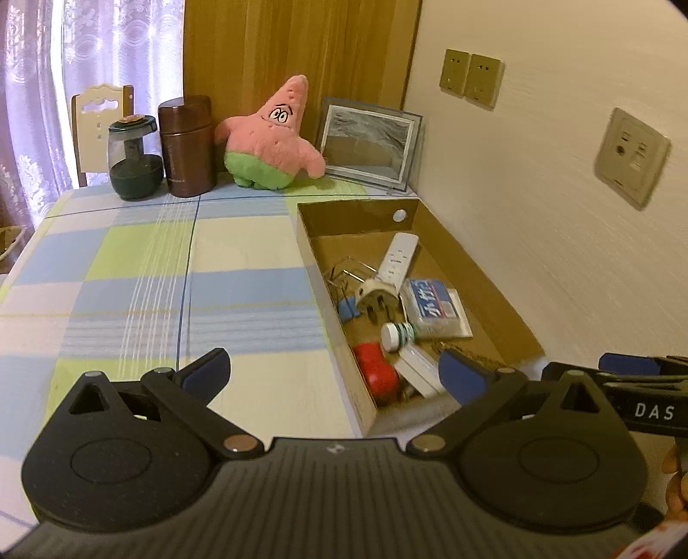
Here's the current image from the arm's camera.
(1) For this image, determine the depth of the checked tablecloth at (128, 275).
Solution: 40.7cm
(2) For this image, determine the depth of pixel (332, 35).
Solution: 53.9cm
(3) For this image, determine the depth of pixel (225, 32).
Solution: 47.7cm
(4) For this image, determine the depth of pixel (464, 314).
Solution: 40.3cm
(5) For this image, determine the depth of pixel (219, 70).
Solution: 52.9cm
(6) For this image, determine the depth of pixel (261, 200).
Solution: 59.9cm
